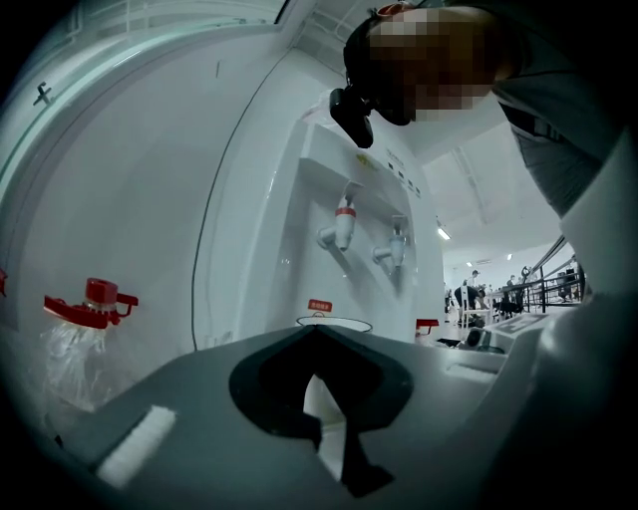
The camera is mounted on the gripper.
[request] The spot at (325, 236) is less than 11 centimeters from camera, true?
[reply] No.
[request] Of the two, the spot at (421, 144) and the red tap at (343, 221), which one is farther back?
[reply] spot at (421, 144)
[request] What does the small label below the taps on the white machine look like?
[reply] It is a small red label with lighter markings on it.
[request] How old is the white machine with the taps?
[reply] Can't tell from the photo.
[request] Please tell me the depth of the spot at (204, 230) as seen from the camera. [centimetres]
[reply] 32.0
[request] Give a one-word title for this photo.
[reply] Dispenser
